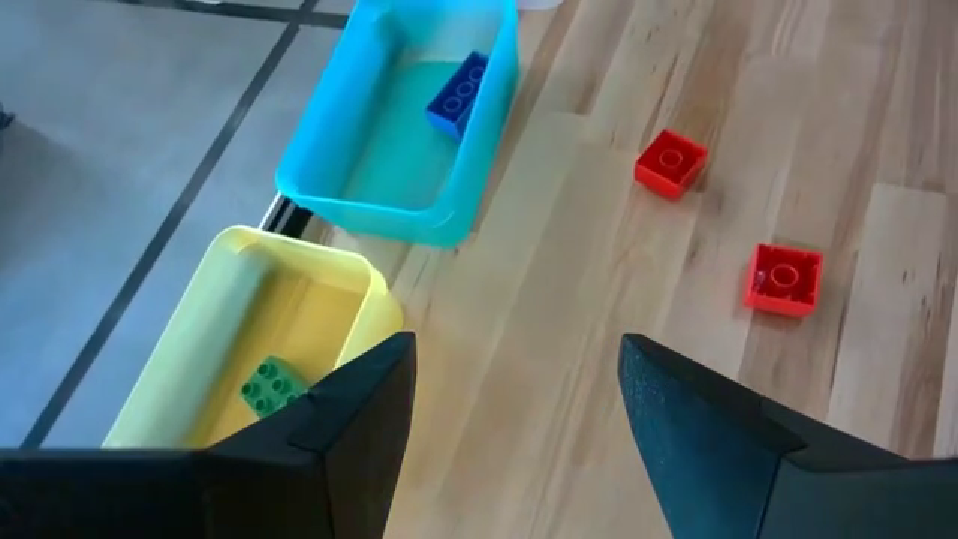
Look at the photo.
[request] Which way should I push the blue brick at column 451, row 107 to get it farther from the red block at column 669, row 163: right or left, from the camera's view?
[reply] Left.
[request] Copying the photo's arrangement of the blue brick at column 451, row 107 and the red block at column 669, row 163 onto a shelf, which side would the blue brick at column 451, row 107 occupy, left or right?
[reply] Left.
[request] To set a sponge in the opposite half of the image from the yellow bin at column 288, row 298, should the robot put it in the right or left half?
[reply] Right.
